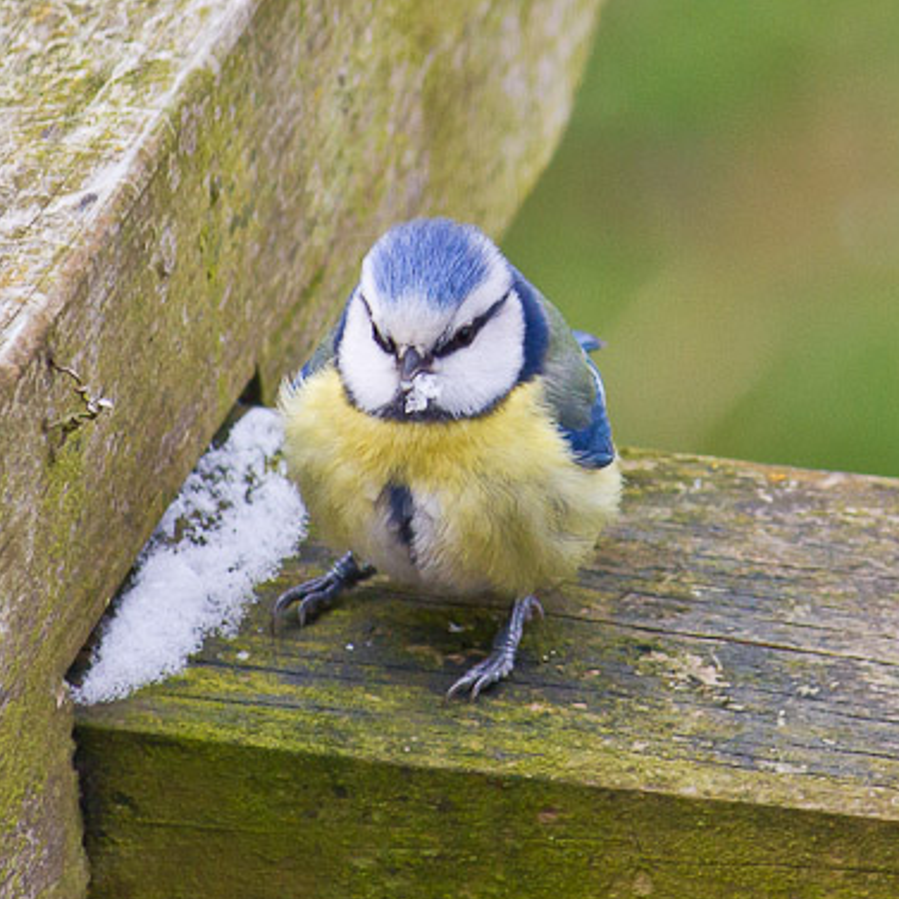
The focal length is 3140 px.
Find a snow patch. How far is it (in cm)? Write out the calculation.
Location: (201, 561)
Edges: (103, 702), (282, 430)
Apparent span = √((282 − 103)² + (702 − 430)²) = 326 px
Real span ≈ 4.8 cm
Depth = focal length × real span / apparent span = 3140 × 4.8 / 326 = 46.2 cm
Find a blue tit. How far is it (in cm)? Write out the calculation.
Location: (451, 432)
Edges: (423, 222), (485, 685)
Apparent span = √((485 − 423)² + (685 − 222)²) = 467 px
Real span ≈ 7.8 cm
Depth = focal length × real span / apparent span = 3140 × 7.8 / 467 = 52.4 cm
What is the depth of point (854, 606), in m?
0.462
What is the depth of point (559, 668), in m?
0.456
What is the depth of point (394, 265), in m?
0.510
